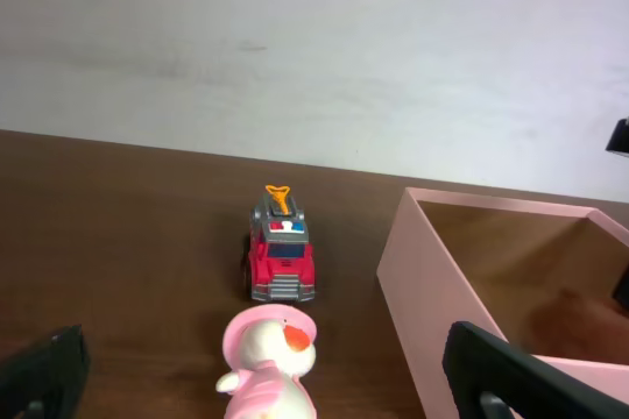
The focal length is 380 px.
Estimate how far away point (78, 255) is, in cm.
37.3
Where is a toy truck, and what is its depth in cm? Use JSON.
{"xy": [280, 263], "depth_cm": 31.8}
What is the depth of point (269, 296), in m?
0.319
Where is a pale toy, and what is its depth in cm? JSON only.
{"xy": [271, 331], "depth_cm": 25.2}
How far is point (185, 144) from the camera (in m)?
0.625
